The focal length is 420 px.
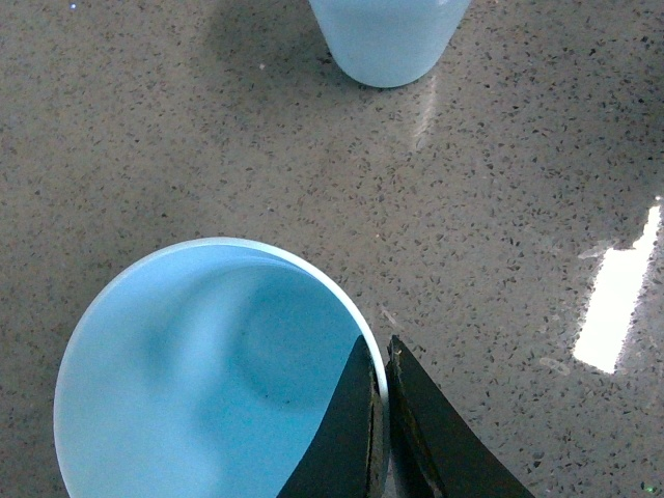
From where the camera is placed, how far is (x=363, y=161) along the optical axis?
0.197 metres

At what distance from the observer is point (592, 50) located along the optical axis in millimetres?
191

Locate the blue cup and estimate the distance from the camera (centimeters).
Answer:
(209,385), 14.7 centimeters

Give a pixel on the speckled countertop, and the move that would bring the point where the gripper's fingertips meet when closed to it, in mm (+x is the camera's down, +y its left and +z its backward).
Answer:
[519, 187], offset (-52, -77, -86)

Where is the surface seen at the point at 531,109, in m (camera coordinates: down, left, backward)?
(-0.068, -0.093, -0.191)

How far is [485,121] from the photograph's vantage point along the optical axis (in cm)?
19.3

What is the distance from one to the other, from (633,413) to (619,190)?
97 mm

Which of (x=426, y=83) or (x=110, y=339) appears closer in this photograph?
(x=110, y=339)

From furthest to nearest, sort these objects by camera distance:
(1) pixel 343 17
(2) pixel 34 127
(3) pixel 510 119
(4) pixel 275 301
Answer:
(2) pixel 34 127 → (3) pixel 510 119 → (4) pixel 275 301 → (1) pixel 343 17

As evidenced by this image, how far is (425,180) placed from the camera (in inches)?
7.59

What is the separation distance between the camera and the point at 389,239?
0.629 feet

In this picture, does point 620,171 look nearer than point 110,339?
No

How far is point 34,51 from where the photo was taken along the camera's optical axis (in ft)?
0.726

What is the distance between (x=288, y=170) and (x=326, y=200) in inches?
0.93

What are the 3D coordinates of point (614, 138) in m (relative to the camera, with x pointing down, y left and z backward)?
(-0.053, -0.128, -0.186)

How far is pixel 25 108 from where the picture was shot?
0.718 feet

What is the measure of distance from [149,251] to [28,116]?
102mm

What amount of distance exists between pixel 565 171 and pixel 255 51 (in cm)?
16.0

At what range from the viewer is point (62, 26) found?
0.725 feet

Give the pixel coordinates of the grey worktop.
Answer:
(157, 136)
